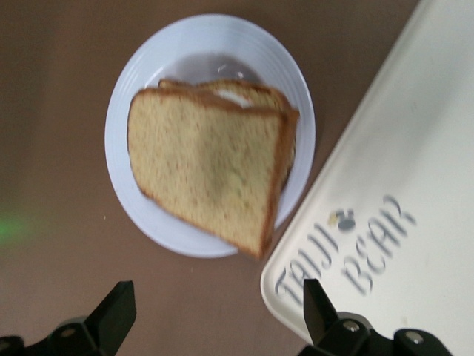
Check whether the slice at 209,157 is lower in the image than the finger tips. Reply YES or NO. NO.
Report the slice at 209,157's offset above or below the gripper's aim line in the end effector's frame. Go 6.9 cm up.
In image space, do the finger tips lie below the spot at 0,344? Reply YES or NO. NO.
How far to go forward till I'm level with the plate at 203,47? Roughly 12.2 cm ahead of the tips.
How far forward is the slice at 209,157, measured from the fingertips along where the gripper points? The slice at 209,157: 6.2 cm.
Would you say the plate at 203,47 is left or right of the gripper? My answer: left.
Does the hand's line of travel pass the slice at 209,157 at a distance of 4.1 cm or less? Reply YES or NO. NO.
